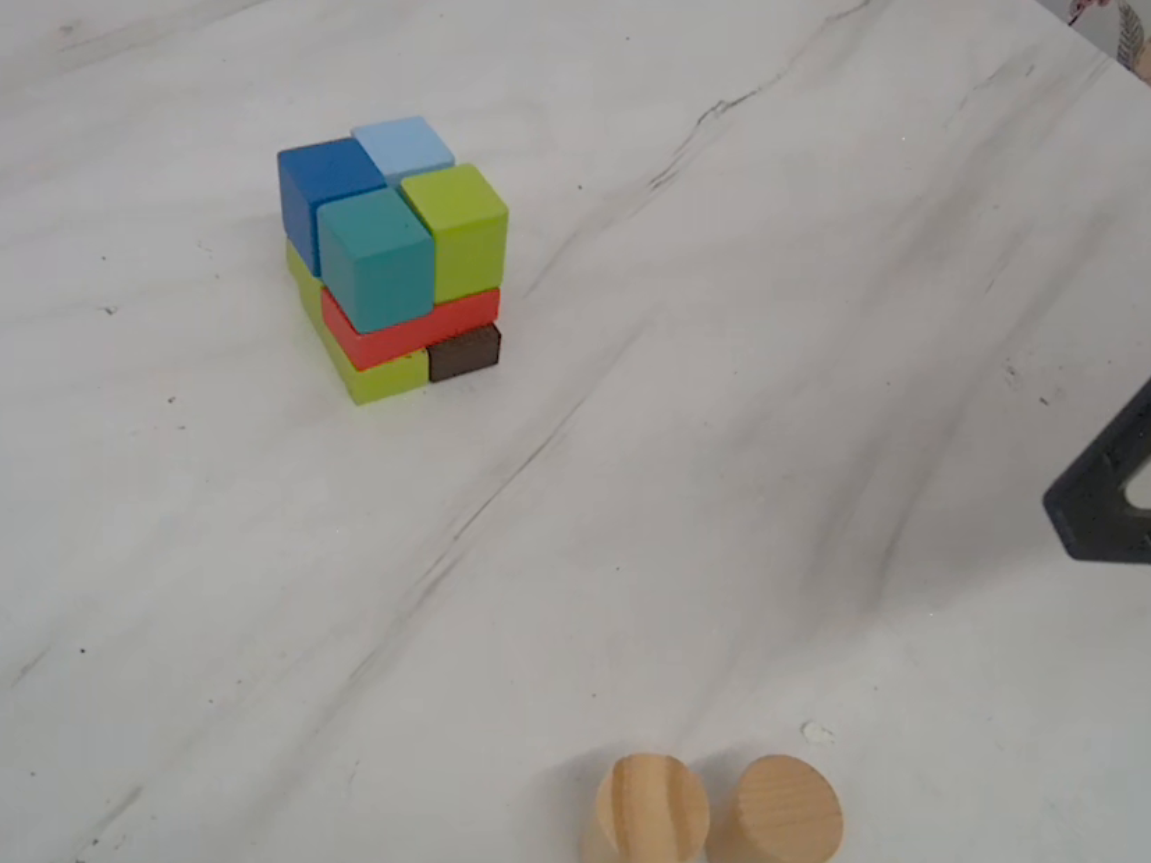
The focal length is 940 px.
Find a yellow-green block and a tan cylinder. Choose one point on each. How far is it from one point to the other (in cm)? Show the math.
Yellow-green block: pixel (404, 373), depth ≈ 35.3 cm
Tan cylinder: pixel (646, 831), depth ≈ 24.1 cm
Offset across the image ≈ 15.1 cm
Depth offset = 35.3 − 24.1 = 11.2 cm
Distance = √(offset across the image² + depth offset²) = √(15.1² + 11.2²) = 18.8 cm
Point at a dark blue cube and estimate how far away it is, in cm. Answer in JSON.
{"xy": [320, 170], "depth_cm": 33.1}
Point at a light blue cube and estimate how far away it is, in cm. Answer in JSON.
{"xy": [404, 146], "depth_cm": 34.4}
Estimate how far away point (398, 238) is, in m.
0.32
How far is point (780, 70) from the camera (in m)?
0.54
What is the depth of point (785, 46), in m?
0.55
